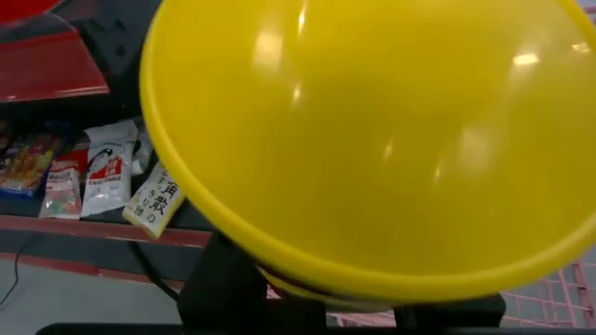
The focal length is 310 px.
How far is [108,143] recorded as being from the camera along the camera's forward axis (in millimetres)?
715

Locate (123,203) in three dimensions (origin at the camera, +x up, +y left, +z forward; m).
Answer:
(-0.074, 0.369, 0.656)

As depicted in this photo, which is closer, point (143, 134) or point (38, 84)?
point (38, 84)

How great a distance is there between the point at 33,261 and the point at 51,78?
1435 mm

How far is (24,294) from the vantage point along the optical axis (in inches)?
49.37

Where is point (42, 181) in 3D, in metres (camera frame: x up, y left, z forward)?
(-0.032, 0.635, 0.766)

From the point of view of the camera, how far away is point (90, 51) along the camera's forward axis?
19.5cm

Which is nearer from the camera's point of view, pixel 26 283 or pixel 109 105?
pixel 109 105

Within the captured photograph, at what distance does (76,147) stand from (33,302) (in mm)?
873

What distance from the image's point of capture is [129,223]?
64.1 cm

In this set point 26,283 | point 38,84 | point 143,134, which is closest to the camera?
point 38,84

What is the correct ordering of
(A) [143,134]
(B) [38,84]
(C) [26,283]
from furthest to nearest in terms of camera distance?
(C) [26,283]
(A) [143,134]
(B) [38,84]

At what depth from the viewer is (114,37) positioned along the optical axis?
0.203m

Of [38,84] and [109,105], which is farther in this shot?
[109,105]

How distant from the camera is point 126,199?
0.660m

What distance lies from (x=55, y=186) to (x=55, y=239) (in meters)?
0.705

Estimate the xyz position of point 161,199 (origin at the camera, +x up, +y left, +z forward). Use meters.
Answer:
(-0.062, 0.268, 0.612)

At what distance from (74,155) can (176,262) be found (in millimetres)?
471

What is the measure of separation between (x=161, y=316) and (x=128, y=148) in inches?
25.01

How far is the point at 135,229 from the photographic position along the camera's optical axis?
635 mm

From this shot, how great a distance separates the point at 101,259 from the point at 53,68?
1.147 meters

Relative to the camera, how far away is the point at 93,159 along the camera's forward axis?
708mm

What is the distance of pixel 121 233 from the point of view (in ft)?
2.170
